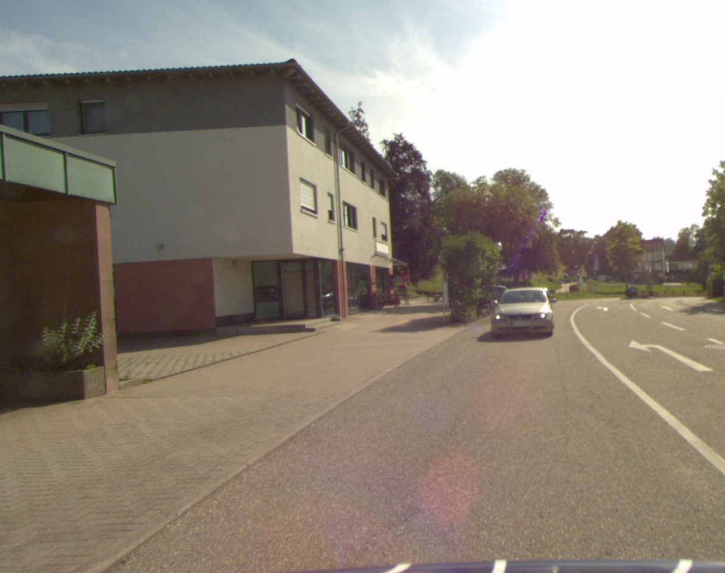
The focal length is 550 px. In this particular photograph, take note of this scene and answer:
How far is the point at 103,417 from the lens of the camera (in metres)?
8.47

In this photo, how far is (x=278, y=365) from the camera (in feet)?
41.4

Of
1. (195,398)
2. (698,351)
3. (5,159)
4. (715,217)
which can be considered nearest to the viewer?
(5,159)

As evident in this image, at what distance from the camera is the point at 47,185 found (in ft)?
27.8

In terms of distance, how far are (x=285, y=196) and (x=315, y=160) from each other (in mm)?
3548

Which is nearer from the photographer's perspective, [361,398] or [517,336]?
[361,398]

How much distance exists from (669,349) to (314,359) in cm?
824

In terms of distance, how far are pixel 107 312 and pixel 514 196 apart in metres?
28.4

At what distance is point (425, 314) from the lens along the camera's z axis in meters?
26.4

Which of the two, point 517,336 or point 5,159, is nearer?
point 5,159

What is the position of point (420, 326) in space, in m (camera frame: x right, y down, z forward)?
(2.40, 1.53, 21.10)

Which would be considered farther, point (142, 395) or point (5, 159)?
point (142, 395)

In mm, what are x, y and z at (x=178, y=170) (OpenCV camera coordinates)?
(-6234, -4201, 22303)

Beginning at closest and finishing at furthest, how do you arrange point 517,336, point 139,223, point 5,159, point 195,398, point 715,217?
point 5,159, point 195,398, point 517,336, point 139,223, point 715,217

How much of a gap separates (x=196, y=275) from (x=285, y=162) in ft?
16.3

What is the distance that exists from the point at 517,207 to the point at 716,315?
14.6 m

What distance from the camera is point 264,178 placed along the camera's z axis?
2043 cm

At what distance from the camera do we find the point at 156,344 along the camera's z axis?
20.0 meters

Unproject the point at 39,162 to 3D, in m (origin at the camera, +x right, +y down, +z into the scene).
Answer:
(-3.96, -1.61, 8.38)

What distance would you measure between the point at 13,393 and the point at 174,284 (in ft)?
40.6

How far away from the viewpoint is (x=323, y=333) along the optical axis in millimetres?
20158

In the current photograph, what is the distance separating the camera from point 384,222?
35.6 meters

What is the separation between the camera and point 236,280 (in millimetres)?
22544
